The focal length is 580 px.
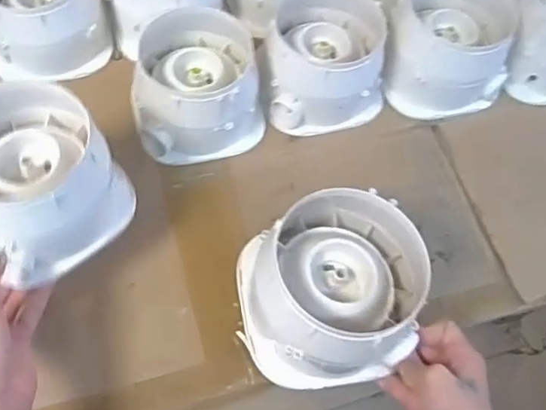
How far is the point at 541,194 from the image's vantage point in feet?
3.056

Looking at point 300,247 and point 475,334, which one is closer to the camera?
point 300,247

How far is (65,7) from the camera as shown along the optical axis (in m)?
0.576

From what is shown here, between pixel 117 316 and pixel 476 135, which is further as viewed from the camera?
pixel 476 135

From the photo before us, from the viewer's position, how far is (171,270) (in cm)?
54.9

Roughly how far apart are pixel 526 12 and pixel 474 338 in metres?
1.046

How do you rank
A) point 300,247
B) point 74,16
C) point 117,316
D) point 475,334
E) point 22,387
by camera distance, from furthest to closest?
1. point 475,334
2. point 74,16
3. point 117,316
4. point 300,247
5. point 22,387

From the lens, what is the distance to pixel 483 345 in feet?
4.957

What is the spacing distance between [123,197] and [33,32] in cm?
22.2

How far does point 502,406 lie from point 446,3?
3.401ft

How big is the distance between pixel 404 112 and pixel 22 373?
0.475m

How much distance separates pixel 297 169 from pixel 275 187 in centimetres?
3.1

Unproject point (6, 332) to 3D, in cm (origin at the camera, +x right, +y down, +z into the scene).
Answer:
(-19.4, 9.1, 41.0)

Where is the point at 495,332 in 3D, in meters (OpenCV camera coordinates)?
(0.555, 0.317, 1.526)

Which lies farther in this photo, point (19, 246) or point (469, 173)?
point (469, 173)

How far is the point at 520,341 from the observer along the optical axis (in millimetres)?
1519

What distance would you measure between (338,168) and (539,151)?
46.3 cm

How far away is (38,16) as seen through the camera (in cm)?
56.4

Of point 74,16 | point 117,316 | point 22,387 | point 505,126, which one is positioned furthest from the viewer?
point 505,126

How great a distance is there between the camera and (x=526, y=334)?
1.524m

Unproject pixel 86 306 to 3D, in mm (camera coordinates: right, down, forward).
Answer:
(-174, 93, 529)

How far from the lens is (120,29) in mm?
652

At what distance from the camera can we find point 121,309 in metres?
0.532
